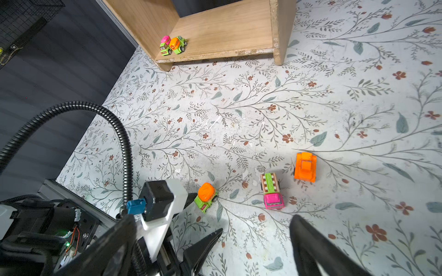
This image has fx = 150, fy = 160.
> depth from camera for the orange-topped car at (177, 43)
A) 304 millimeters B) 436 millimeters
B
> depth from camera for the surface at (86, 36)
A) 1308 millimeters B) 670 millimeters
B
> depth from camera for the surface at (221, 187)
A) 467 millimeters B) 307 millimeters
B
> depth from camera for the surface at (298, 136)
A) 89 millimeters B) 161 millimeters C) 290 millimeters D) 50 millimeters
C
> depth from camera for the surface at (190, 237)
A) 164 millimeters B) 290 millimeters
B
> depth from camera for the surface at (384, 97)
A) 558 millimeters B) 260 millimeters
B
